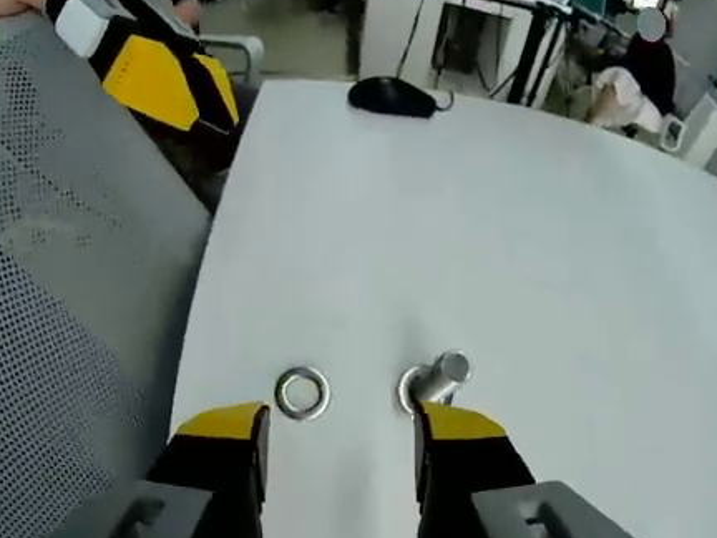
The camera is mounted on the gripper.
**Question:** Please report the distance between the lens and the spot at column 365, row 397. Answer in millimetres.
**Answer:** around 222 millimetres

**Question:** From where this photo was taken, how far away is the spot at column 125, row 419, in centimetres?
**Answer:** around 18.1 centimetres

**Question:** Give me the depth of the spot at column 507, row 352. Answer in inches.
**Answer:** around 9.8 inches

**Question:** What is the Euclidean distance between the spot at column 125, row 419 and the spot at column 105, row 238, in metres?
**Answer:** around 0.122 metres

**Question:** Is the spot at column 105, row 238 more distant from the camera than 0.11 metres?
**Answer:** yes

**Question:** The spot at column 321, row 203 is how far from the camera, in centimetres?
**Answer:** around 31.3 centimetres

